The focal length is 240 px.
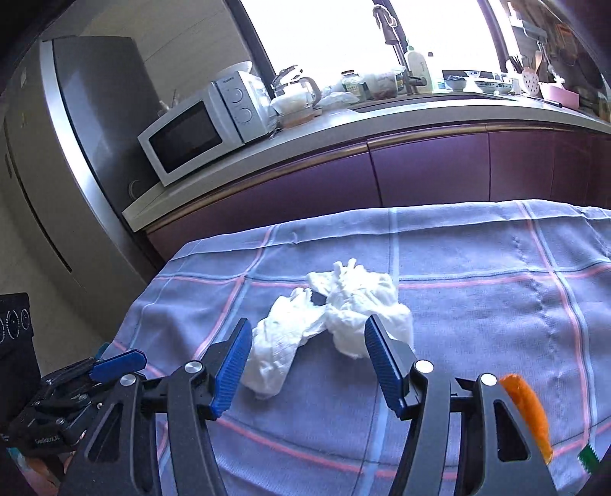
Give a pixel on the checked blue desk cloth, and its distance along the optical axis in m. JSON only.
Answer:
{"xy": [477, 267], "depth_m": 0.165}

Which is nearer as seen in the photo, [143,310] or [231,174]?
[143,310]

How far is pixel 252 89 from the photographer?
0.555 metres

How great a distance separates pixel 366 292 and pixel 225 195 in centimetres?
49.8

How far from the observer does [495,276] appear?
0.151 metres

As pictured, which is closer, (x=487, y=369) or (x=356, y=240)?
(x=487, y=369)

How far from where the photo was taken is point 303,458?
111 millimetres

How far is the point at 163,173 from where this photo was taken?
69.2 cm

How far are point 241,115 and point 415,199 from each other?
549mm

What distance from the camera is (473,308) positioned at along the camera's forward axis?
144 mm

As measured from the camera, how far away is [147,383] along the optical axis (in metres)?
0.065

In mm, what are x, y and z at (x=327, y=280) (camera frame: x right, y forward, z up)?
(17, 202, -14)

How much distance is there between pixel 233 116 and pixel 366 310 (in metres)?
0.692

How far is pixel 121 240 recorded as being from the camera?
0.571 meters

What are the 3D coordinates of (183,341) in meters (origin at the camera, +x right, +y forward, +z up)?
(-0.130, 0.212, -0.081)

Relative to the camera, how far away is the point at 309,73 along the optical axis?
76.5 cm

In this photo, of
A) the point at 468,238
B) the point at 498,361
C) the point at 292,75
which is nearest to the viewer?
the point at 498,361

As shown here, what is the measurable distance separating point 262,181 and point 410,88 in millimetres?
753

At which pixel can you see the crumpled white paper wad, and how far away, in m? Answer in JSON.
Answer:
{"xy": [336, 317], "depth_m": 0.160}
